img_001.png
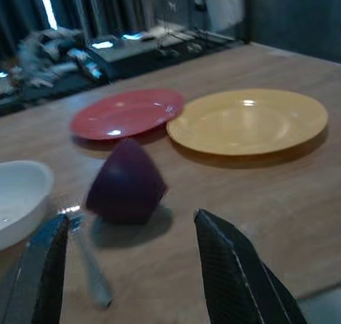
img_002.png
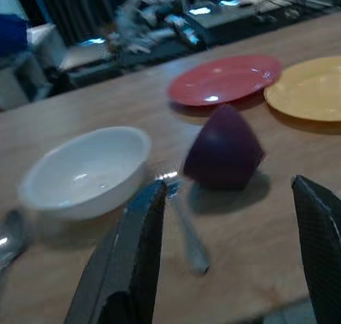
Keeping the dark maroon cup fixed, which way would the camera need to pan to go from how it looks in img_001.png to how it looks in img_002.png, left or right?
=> Left
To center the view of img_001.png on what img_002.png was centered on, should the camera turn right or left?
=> Left
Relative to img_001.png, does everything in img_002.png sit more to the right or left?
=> Right
